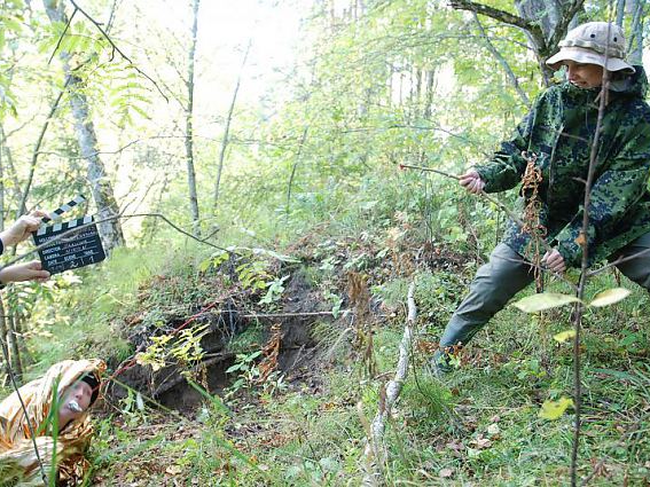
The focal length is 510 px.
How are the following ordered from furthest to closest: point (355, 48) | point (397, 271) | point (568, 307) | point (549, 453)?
point (355, 48) → point (397, 271) → point (568, 307) → point (549, 453)

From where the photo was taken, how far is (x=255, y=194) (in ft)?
25.4

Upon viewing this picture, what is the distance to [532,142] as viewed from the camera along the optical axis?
3094 millimetres

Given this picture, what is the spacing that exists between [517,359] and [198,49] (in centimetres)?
632

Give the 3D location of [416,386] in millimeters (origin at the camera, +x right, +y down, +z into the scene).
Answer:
(553, 863, 3078)

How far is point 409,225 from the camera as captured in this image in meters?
5.25

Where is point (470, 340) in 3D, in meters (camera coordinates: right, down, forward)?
(1.05, 0.70, 3.67)

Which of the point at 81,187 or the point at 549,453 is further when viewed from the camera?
the point at 81,187

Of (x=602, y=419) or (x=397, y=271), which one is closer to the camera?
(x=602, y=419)

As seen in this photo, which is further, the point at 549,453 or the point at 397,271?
the point at 397,271

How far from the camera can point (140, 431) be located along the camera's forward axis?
4425mm

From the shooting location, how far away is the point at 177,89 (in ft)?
24.8

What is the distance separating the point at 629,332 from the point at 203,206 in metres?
7.22

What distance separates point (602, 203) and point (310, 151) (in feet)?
17.2

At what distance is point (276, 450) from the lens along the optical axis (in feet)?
9.90

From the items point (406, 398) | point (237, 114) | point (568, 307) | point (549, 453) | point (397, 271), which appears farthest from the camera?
point (237, 114)

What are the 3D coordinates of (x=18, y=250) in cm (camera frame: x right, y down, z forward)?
(-446, 10, 748)

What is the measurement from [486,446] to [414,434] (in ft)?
1.25

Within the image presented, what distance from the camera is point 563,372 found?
10.5 ft

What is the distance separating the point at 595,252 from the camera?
2.84 m

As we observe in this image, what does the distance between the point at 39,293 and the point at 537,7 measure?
18.7 ft

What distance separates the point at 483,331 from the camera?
3.88 m

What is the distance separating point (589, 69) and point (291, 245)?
400 cm
